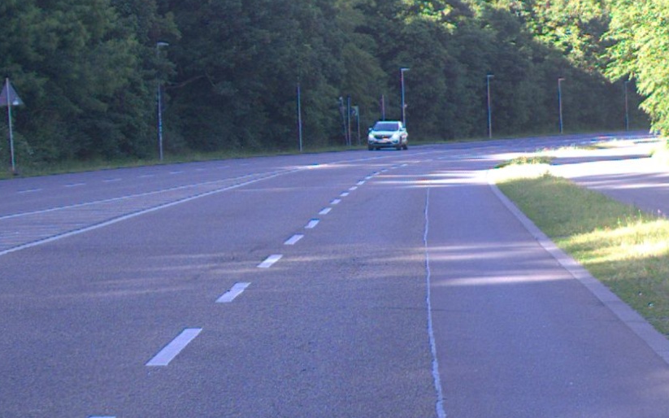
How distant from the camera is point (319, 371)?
17266mm

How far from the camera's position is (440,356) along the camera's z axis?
60.0 feet

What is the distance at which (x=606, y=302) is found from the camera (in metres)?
24.0

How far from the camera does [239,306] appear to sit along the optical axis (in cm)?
2293

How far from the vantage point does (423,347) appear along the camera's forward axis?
748 inches

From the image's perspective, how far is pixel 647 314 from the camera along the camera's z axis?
22.4 meters
